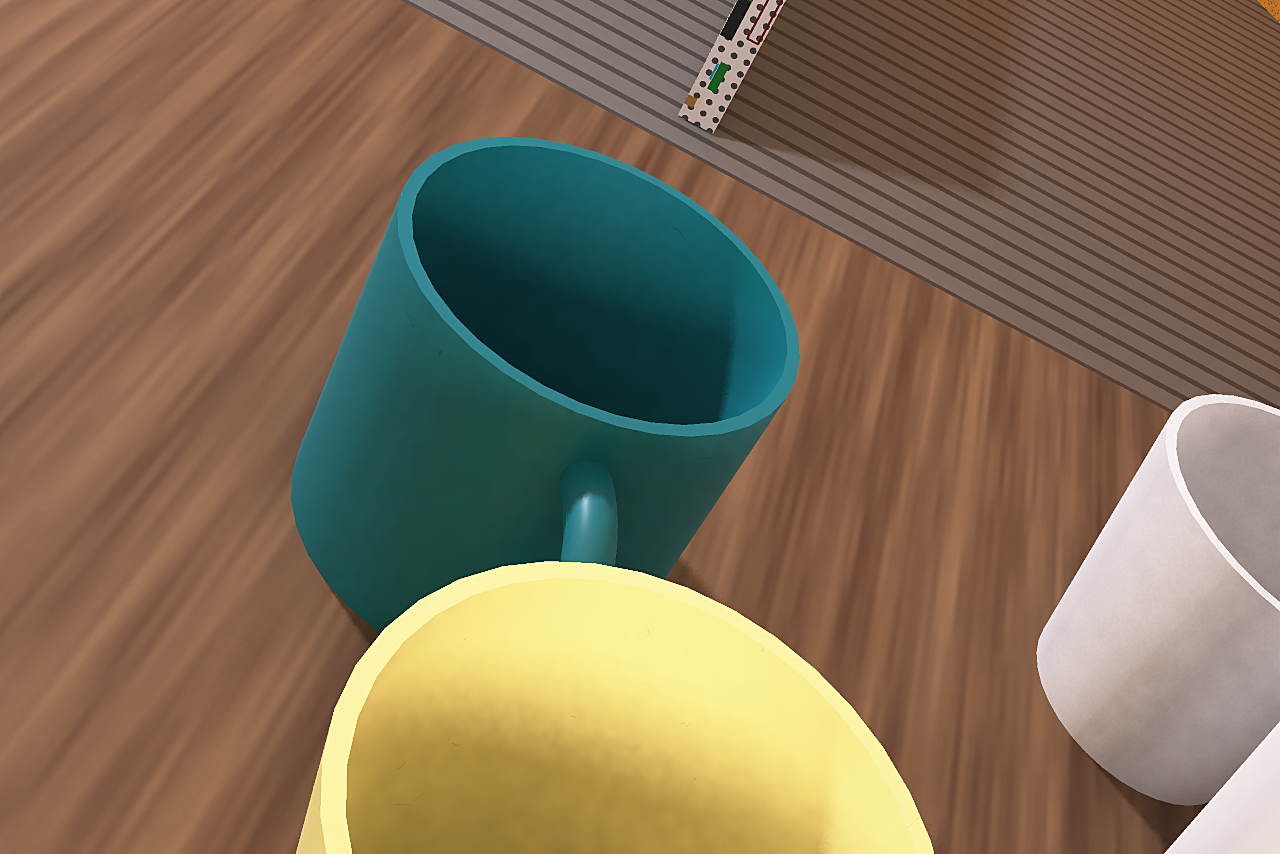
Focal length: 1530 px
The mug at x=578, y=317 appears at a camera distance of 14.8 inches.
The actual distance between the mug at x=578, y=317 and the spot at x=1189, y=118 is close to 120.0 inches.
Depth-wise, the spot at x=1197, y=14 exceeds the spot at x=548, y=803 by 133.9 inches.
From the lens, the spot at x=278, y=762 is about 11.8 inches away.
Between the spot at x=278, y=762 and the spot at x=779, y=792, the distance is 4.5 inches.
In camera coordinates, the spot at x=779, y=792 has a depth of 9.1 inches.
